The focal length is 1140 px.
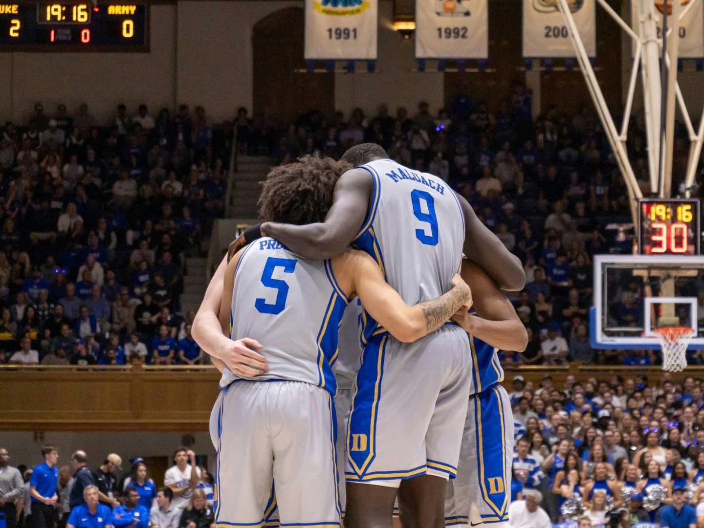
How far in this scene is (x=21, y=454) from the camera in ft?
61.2

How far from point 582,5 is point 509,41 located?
29.0ft

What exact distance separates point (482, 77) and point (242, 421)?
21980 millimetres

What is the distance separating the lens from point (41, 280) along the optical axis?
1920 cm

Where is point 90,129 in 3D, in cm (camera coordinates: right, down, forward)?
(-533, -275, 2316)

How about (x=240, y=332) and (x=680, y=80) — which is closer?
(x=240, y=332)

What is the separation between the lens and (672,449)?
13.7 meters

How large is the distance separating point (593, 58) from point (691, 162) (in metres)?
2.80

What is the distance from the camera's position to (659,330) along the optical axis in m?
12.3

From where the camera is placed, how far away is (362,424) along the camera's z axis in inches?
175

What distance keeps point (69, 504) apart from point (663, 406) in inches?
299

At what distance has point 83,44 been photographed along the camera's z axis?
1506 cm

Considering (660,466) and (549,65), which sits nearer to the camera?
(660,466)

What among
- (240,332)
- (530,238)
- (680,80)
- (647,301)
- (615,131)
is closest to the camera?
(240,332)

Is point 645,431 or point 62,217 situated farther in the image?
point 62,217

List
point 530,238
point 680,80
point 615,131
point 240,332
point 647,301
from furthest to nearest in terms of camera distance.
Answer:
point 680,80 > point 530,238 > point 615,131 > point 647,301 > point 240,332

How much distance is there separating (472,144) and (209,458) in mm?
8004

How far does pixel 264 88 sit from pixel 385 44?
114 inches

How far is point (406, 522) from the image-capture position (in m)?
4.64

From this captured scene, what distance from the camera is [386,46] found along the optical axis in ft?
81.9

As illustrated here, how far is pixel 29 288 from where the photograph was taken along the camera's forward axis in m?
19.2

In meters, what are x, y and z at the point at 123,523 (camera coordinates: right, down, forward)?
(-2.54, 2.89, 12.64)

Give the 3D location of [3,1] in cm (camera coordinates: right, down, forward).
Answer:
(-461, -348, 1502)
